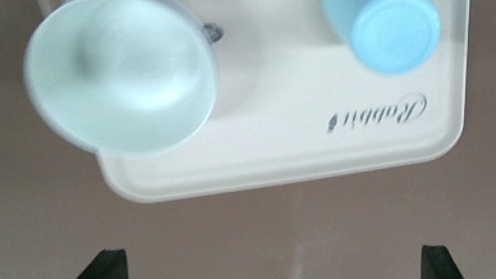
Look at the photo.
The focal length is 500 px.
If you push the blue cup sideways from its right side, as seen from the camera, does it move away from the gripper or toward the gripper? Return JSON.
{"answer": "toward the gripper"}
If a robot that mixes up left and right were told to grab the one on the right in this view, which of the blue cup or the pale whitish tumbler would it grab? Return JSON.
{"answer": "the pale whitish tumbler"}
